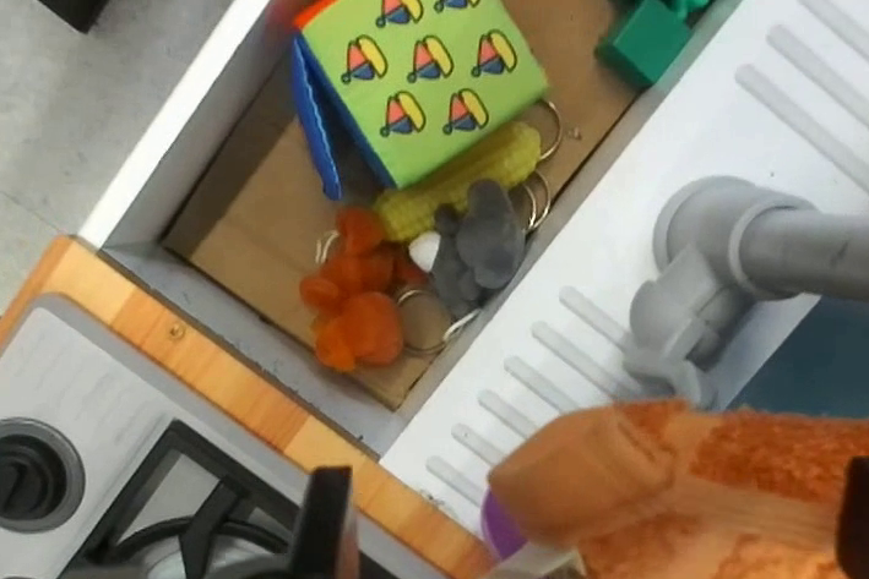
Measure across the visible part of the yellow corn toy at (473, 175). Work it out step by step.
Actual size ≈ 8.2 cm
Endpoints: (381, 226), (540, 139)
Apparent size = √((540 − 381)² + (226 − 139)²) = 181 px
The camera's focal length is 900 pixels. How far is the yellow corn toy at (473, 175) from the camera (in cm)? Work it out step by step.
Depth = focal length × actual size / apparent size = 900 × 8.2 / 181 = 40.8 cm
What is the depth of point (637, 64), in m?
0.404
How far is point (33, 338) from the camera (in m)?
0.352
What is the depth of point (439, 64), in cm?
35.6
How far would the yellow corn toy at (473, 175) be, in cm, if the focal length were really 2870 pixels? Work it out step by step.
Depth = focal length × actual size / apparent size = 2870 × 8.2 / 181 = 130.0 cm
